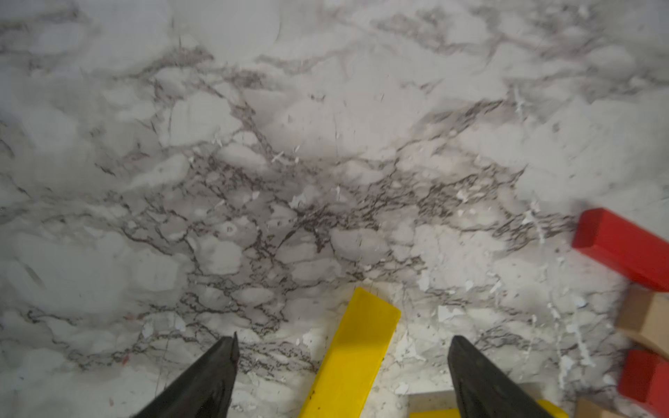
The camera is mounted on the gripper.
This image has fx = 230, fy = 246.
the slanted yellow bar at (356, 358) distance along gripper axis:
2.3 centimeters
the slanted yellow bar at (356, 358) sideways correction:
right: 1.1 centimeters
